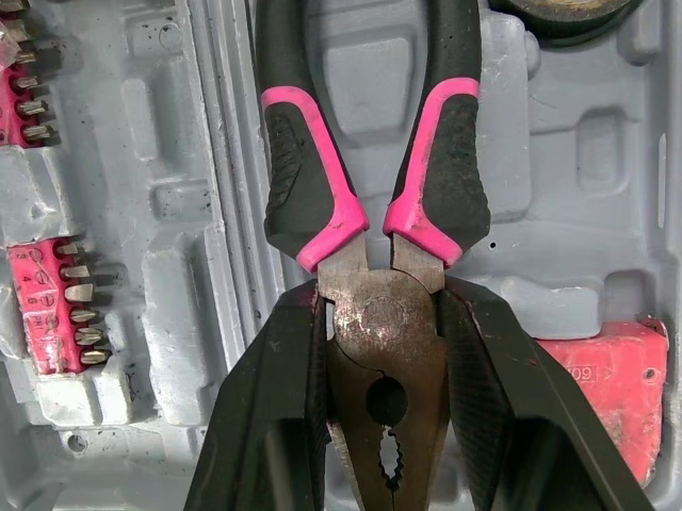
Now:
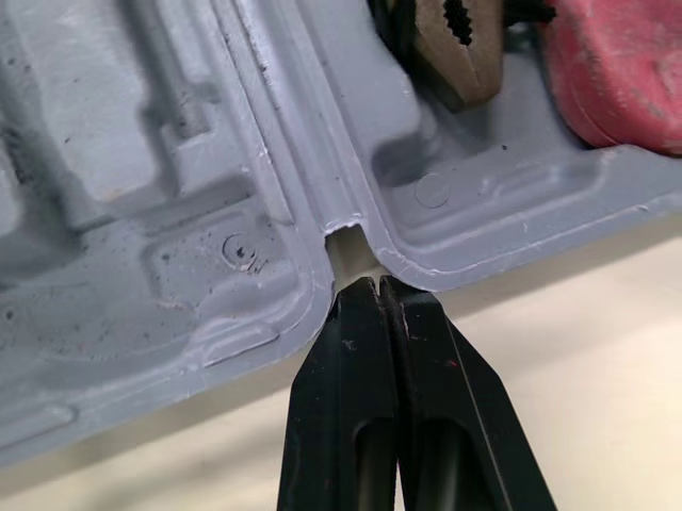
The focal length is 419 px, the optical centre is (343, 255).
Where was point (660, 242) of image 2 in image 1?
out of view
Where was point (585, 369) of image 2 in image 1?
out of view
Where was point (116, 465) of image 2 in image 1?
out of view
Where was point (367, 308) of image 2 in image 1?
on the gripper
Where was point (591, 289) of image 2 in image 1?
out of view
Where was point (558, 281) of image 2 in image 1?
out of view
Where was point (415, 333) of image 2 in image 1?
on the gripper
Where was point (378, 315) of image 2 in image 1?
on the gripper
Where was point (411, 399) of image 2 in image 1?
on the gripper
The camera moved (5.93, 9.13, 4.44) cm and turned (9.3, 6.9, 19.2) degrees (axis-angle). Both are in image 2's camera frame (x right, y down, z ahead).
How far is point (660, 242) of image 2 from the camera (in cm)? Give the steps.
Match in image 1: out of view, so can't triangulate
Depth ~ 9.7 cm
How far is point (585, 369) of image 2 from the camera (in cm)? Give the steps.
Match in image 1: out of view, so can't triangulate
Depth ~ 10.2 cm
